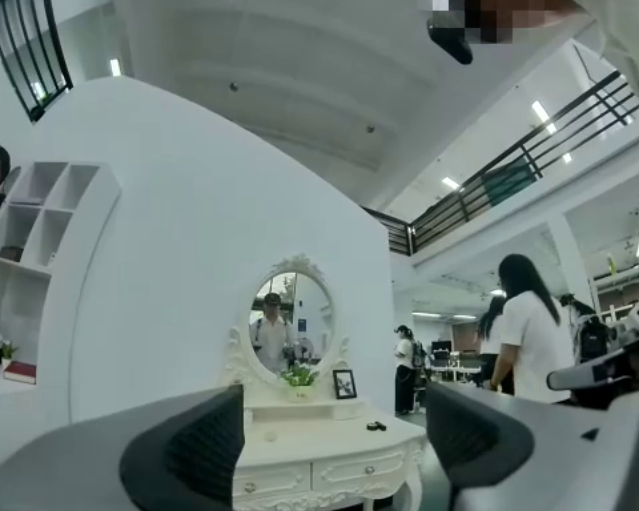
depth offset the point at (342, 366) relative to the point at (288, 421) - 27 centimetres
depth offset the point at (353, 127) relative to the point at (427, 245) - 92 centimetres
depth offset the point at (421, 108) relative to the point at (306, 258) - 248 centimetres
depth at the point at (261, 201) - 132 centimetres
